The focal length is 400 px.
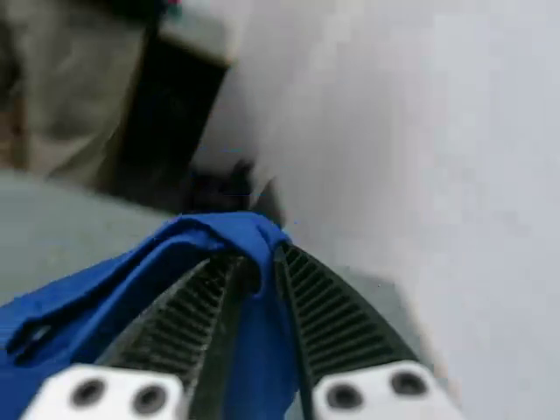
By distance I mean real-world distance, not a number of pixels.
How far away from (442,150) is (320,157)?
466 millimetres

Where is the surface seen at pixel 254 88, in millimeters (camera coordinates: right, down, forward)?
(-95, -516, 1776)

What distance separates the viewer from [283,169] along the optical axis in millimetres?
1404

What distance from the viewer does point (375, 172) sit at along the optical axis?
0.91 m

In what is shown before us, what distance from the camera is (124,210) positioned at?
0.57m

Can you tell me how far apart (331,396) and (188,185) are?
1882 millimetres

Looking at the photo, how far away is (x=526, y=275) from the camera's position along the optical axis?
1.823 feet

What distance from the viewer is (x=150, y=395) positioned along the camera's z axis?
0.248ft

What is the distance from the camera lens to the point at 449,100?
738 millimetres

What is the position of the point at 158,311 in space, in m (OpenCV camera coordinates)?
(-0.029, 0.026, 0.097)

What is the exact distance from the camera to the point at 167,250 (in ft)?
0.47

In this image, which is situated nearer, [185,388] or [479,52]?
[185,388]

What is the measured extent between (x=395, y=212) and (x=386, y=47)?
1.323 feet

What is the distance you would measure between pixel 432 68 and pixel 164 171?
1.41m

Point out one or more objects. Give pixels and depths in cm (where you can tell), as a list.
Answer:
- pale wall [420, 131]: 79.7 cm
- blue shirt [220, 231]

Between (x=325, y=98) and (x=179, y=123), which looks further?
(x=179, y=123)

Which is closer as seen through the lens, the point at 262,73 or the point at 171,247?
the point at 171,247

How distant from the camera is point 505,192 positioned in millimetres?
605
